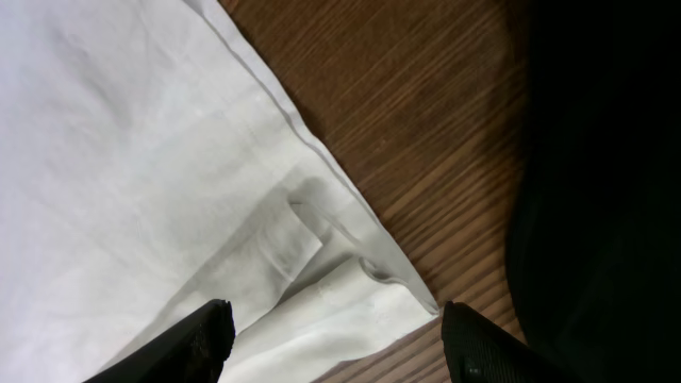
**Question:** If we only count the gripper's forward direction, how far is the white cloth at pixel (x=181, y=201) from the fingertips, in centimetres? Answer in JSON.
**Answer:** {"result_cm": 9.9}

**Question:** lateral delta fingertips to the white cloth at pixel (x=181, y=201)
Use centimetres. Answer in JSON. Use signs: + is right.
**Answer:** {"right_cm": -8.7}

